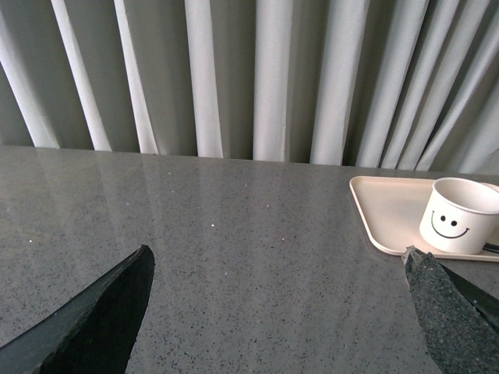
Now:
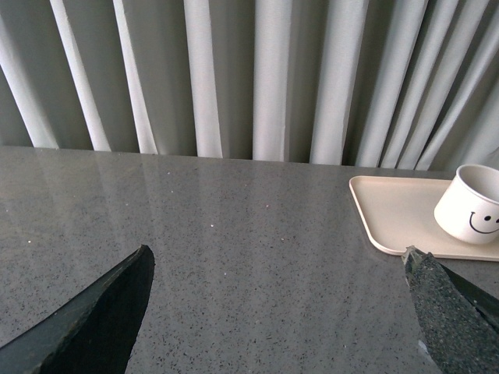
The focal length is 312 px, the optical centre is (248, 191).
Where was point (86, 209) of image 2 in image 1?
[87, 209]
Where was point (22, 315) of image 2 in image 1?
[23, 314]
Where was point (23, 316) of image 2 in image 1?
[25, 315]
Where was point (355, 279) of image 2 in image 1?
[356, 279]
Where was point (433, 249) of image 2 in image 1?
[430, 250]
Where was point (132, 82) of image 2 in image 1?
[133, 82]
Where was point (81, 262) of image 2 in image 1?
[82, 261]
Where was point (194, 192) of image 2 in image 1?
[195, 191]
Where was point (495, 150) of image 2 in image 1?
[495, 151]
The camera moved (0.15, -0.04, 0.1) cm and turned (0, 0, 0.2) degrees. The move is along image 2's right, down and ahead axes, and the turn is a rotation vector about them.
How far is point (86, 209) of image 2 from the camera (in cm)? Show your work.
In image 1: (87, 209)
Lens distortion: small
With the camera's turn undone = (87, 209) rotated by (0, 0, -0.2) degrees = (87, 210)
Parallax in x = 87 − 86 = 1 px, too small to triangulate
Depth by eye ≈ 53.5 cm
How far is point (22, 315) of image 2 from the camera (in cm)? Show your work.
In image 1: (23, 314)
Lens distortion: small
With the camera's turn undone = (23, 314) rotated by (0, 0, -0.2) degrees = (23, 315)
Parallax in x = 23 − 22 = 1 px, too small to triangulate
Depth by eye ≈ 35.5 cm
